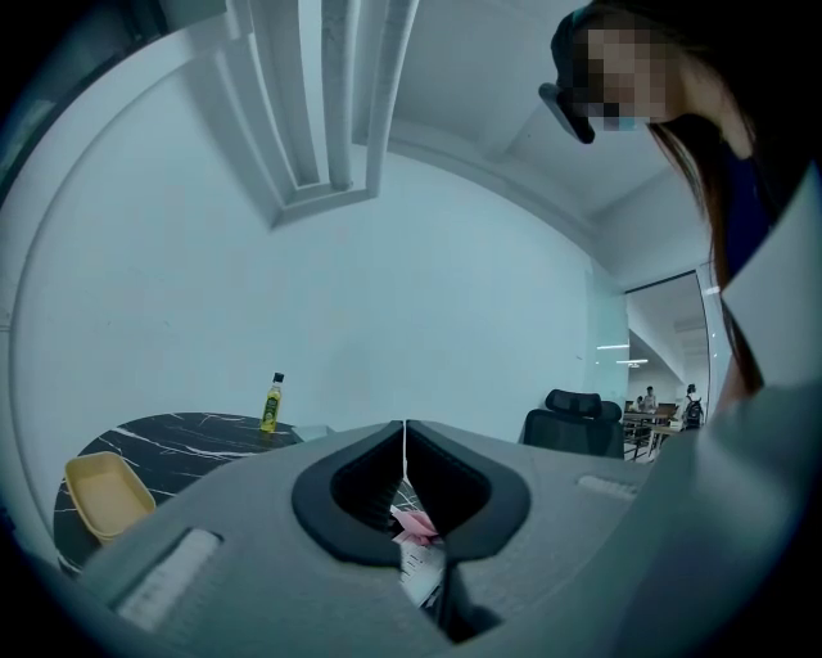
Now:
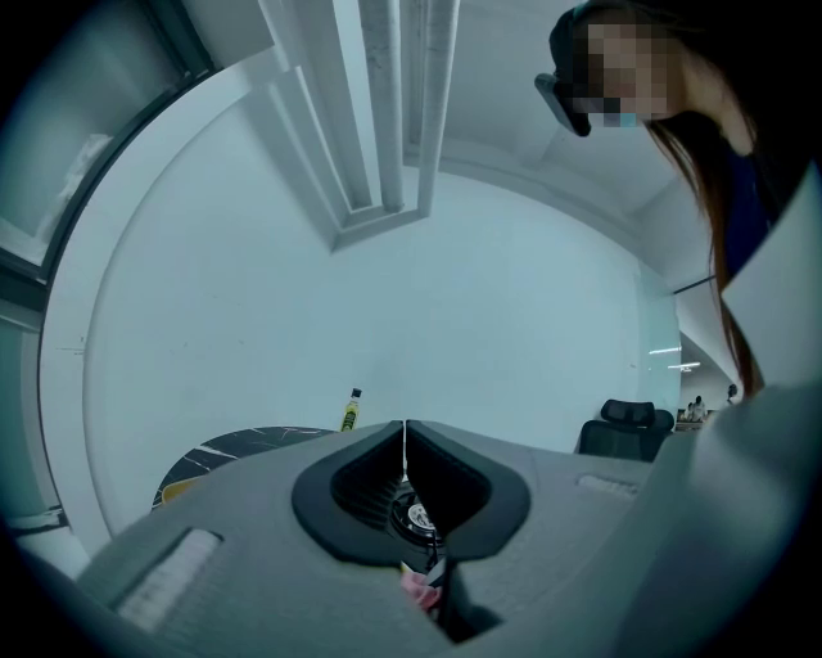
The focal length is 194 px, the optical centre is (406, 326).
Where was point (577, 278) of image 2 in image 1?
[526, 270]
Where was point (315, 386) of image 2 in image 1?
[247, 372]
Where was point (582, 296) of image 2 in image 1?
[530, 287]
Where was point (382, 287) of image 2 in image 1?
[320, 268]
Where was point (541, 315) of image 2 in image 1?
[485, 304]
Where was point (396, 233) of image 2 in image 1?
[340, 212]
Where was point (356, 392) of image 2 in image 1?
[278, 377]
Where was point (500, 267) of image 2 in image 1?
[446, 254]
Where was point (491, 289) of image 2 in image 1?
[434, 275]
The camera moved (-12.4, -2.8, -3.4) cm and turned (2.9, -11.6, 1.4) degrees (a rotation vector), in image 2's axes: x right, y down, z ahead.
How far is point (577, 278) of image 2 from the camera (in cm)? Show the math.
In image 1: (526, 270)
Lens distortion: too large to triangulate
Depth by eye ≈ 108.3 cm
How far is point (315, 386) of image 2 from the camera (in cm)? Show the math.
In image 1: (247, 372)
Lens distortion: too large to triangulate
Depth by eye ≈ 97.4 cm
